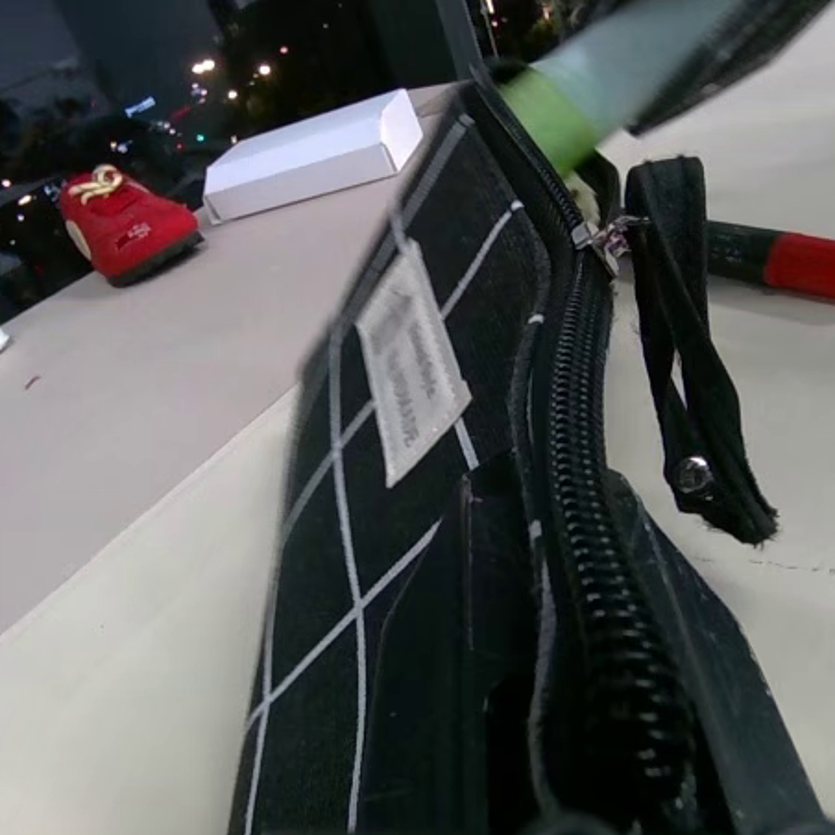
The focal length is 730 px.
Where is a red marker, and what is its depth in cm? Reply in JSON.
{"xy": [798, 266], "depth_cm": 23.6}
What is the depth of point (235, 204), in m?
0.581
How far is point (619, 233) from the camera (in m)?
0.115
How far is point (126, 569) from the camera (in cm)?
24.1
